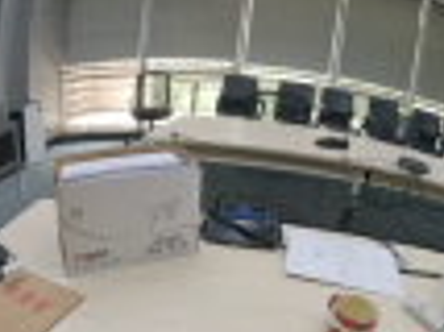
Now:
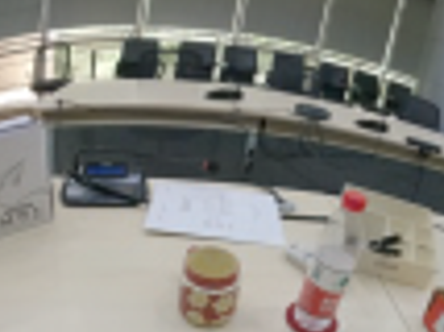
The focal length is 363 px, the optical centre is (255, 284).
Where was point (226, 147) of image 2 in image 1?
[330, 193]
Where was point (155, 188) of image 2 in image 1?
[290, 235]
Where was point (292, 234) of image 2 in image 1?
[408, 287]
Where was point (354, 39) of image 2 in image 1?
[443, 86]
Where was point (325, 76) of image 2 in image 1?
[418, 124]
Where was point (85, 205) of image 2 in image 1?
[225, 243]
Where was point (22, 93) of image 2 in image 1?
[121, 117]
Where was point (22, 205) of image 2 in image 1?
[171, 237]
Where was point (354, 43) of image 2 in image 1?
[443, 90]
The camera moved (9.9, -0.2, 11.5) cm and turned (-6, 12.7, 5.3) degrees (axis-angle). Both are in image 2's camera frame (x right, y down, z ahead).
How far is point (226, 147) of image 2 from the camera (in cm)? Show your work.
Same point in image 1: (330, 193)
Lens distortion: too large to triangulate
Depth: about 223.2 cm
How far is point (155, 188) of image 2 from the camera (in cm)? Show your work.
Same point in image 1: (290, 235)
Lens distortion: too large to triangulate
Depth: about 82.1 cm
